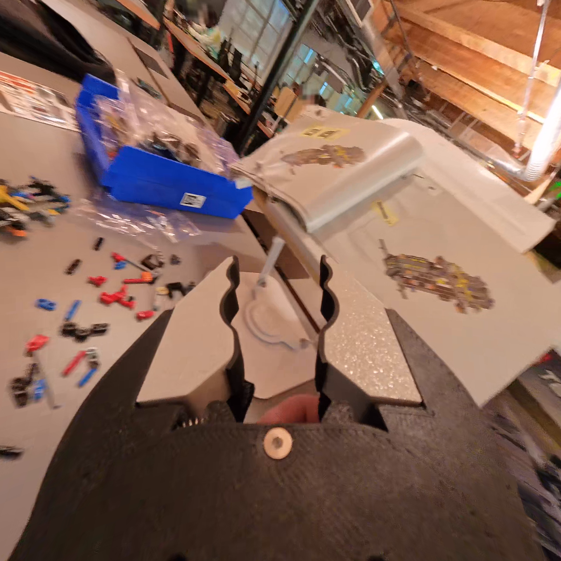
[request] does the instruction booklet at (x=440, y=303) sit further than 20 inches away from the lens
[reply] Nope
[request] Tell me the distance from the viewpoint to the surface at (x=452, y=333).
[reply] Approximately 9.7 inches
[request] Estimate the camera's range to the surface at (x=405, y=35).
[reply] Approximately 173.7 inches
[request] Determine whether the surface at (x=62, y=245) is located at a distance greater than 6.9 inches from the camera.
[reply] Yep
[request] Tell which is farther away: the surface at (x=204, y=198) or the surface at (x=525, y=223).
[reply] The surface at (x=204, y=198)
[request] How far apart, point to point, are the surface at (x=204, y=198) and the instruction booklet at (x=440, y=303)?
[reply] Approximately 17.3 inches
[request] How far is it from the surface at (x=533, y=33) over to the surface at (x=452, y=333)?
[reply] Approximately 204.6 inches
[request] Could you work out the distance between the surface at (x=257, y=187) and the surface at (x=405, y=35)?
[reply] Approximately 255.2 inches
